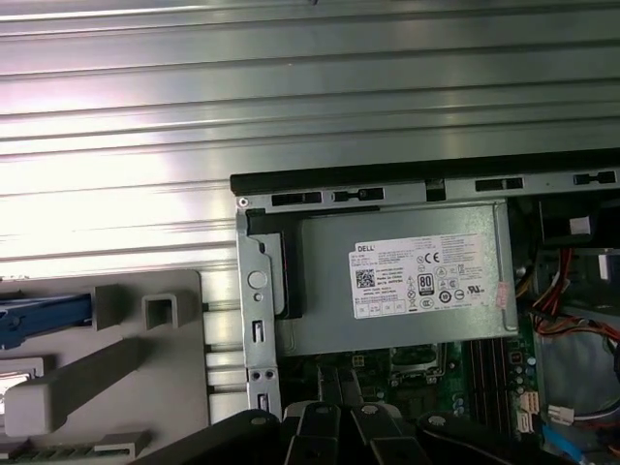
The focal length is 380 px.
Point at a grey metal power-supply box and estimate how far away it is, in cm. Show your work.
Position in the image: (388, 277)
Edge pixels: (304, 286), (511, 266)
Apparent span = sqrt((511 - 304)**2 + (286 - 266)**2) = 208 px
Real span ~ 11.9 cm
Depth = focal length * real span / apparent span = 380 * 11.9 / 208 = 21.7 cm
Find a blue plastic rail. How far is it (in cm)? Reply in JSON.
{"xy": [45, 313], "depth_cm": 27.1}
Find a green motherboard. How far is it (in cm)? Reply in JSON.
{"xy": [426, 366], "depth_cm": 34.9}
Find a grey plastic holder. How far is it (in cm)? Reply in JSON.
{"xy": [145, 364], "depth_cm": 36.2}
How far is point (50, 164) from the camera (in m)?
0.374
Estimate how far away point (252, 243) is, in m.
0.202
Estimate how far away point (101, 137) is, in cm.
37.6
